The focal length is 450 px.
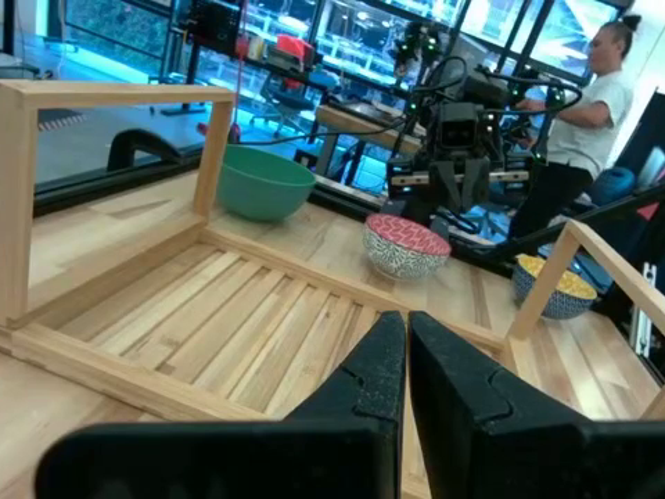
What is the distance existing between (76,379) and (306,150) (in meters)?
2.900

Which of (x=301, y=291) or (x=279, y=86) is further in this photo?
(x=279, y=86)

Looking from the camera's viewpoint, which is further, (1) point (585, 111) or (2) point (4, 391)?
(1) point (585, 111)

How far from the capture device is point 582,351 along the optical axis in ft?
1.889

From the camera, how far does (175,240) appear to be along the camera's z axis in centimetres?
47.3

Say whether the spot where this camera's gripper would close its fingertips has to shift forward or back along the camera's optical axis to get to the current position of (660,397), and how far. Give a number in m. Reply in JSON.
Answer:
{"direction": "forward", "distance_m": 0.117}

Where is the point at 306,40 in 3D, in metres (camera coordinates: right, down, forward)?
(-0.240, -2.019, 4.376)

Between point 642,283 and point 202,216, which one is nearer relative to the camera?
point 642,283

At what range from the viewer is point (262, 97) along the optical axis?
4.726m

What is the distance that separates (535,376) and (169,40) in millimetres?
5132

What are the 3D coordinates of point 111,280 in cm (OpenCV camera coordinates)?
(-18.3, 2.6, 38.5)

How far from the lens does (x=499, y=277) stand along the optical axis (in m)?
0.740

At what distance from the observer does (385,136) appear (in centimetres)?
209.5

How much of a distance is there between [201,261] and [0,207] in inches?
9.22

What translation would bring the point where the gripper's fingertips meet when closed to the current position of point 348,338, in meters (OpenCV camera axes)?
(-0.002, 0.067, 0.330)

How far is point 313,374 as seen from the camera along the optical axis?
1.230 feet

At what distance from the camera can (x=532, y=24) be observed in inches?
166.74

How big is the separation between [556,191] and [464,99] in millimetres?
1985

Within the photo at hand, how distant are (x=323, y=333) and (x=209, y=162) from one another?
0.217m

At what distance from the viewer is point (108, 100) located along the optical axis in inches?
11.96

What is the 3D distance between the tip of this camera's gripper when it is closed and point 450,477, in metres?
0.041

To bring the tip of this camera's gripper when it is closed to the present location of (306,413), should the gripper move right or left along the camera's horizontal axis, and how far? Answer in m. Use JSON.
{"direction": "left", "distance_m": 0.021}

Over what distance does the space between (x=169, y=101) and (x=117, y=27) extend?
5.307 meters

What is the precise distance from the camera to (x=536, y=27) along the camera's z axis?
4.212m

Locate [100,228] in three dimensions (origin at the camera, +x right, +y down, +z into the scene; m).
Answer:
(-0.245, -0.023, 0.493)

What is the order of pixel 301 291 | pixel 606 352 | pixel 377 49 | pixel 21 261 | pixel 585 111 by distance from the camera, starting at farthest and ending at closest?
pixel 377 49 → pixel 585 111 → pixel 606 352 → pixel 301 291 → pixel 21 261

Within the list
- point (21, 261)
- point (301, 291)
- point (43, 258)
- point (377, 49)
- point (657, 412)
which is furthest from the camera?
point (377, 49)
